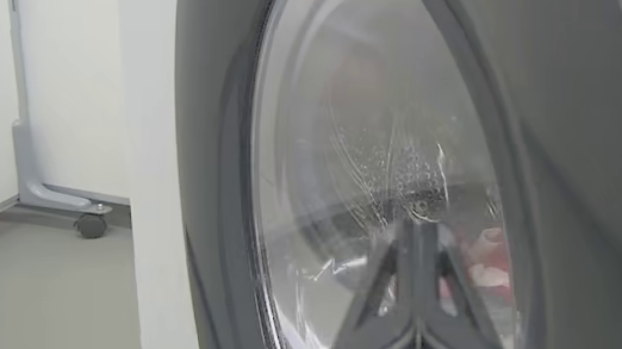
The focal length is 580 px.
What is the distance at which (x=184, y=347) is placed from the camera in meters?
0.565

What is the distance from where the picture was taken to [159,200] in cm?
52.7

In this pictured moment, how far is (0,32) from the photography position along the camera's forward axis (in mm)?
1192

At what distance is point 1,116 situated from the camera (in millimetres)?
1242

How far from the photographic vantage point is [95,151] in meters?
1.288

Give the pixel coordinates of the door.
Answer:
[617, 82]

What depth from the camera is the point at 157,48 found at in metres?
0.478
